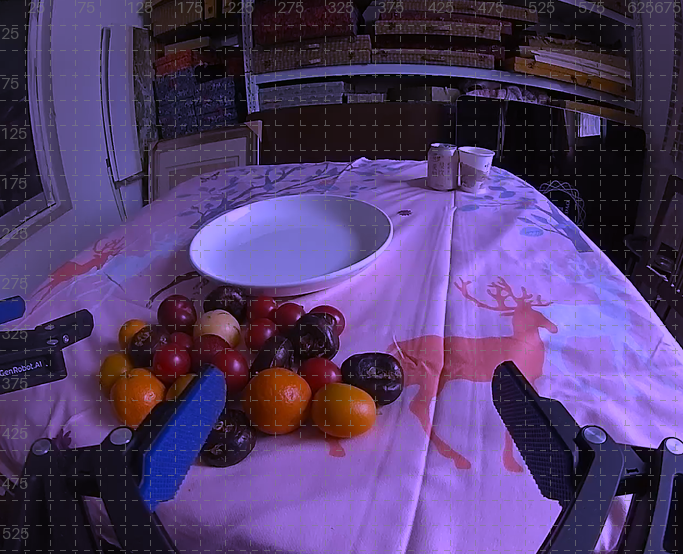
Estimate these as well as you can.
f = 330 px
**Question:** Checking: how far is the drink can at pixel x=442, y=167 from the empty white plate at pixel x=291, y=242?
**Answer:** 0.355 m

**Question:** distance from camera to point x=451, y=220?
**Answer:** 0.496 m

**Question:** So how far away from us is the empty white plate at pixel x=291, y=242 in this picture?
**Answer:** 0.446 m

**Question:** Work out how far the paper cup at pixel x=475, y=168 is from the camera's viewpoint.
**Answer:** 0.579 m

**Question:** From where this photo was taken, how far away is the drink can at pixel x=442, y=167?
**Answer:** 0.608 m

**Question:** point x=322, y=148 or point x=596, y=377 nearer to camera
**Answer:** point x=596, y=377

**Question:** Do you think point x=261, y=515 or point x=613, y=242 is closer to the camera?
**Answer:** point x=261, y=515

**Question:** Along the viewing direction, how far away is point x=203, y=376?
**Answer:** 0.101 m

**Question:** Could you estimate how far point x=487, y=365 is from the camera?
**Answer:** 0.239 m

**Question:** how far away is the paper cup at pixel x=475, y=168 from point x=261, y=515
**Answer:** 0.630 m

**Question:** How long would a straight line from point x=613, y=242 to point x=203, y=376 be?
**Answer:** 1.730 m

